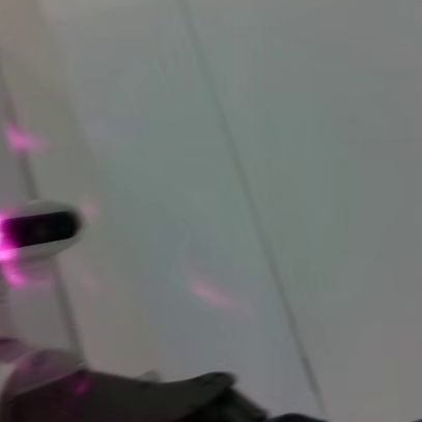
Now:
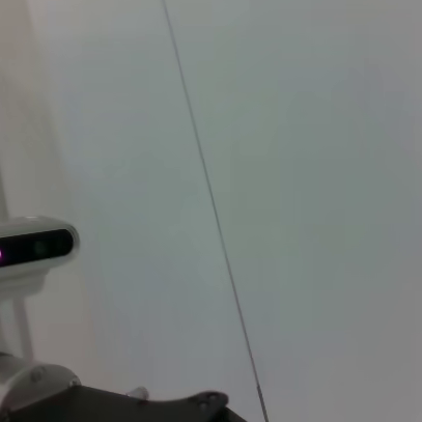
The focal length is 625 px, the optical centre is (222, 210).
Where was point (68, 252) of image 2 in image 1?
[73, 235]
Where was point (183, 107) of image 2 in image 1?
[183, 82]
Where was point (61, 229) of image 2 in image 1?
[61, 212]
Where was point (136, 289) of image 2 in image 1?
[150, 271]
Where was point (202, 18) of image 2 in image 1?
out of view
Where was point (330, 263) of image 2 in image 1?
[342, 231]
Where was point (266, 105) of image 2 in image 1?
[268, 73]
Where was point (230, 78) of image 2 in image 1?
[229, 48]
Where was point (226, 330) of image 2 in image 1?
[242, 305]
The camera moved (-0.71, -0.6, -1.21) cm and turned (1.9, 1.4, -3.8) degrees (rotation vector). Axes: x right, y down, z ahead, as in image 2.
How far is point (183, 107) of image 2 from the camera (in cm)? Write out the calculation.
Match in image 1: (183, 82)
Lens distortion: small
Corrected for the turn = (183, 82) rotated by (-1.9, -1.4, 3.8) degrees = (176, 100)
Shift in x = 176 - 183 = -7 px, too small to triangulate
Depth by eye ≈ 79.5 cm
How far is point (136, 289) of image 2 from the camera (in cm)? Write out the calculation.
Match in image 1: (150, 271)
Lens distortion: small
Corrected for the turn = (150, 271) rotated by (-1.9, -1.4, 3.8) degrees = (130, 287)
Shift in x = 130 - 136 = -6 px, too small to triangulate
Depth by eye ≈ 95.4 cm
